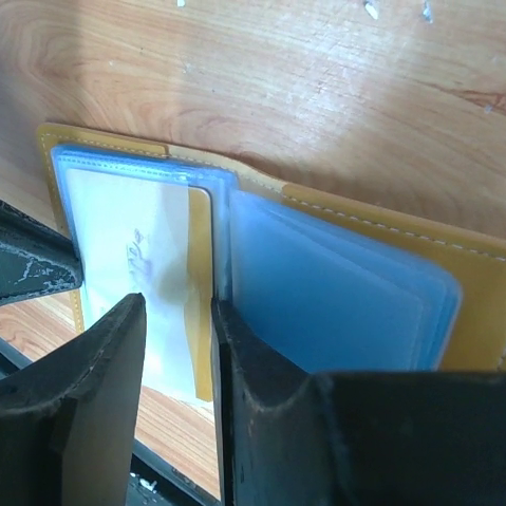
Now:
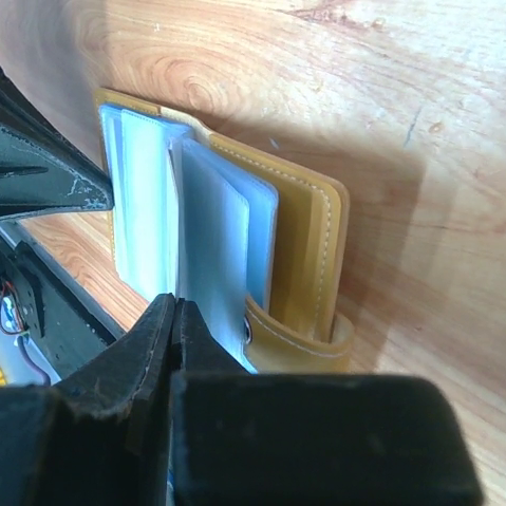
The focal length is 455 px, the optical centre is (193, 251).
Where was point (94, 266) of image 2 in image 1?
[40, 332]
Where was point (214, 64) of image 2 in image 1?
[293, 134]
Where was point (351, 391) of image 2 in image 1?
on the gripper
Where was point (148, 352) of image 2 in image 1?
on the gripper
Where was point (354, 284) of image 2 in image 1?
hidden
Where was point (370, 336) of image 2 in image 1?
hidden
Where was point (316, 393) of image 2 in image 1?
on the gripper
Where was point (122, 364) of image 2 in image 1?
on the gripper
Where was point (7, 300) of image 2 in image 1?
out of view
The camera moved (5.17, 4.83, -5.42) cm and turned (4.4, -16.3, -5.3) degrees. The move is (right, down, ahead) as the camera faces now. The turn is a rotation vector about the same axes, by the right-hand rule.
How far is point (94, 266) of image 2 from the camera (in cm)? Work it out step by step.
In image 1: (40, 332)
Lens distortion: small
Without the rotation = (40, 332) rotated by (-4.4, 16.3, 5.3) degrees = (165, 355)
Disparity in y = 355 - 266 = 89 px
Pixels from centre = 355 - 251 = 104 px
Depth = (focal length * move down - pixels from centre * move ahead) / disparity = (455 * 4.83 - 104 * (-5.42)) / 89 = (2197.65 - (-563.68)) / 89 = 2761.33 / 89 = 31.0 cm
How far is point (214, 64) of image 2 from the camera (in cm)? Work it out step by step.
In image 1: (293, 134)
Lens distortion: small
Without the rotation = (293, 134) rotated by (-4.4, 16.3, 5.3) degrees = (449, 177)
Disparity in x = 449 - 214 = 235 px
Pixels from centre = 449 - 193 = 256 px
Depth = (focal length * move right - pixels from centre * move ahead) / disparity = (455 * 5.17 - 256 * (-5.42)) / 235 = (2352.35 - (-1387.52)) / 235 = 3739.87 / 235 = 15.9 cm
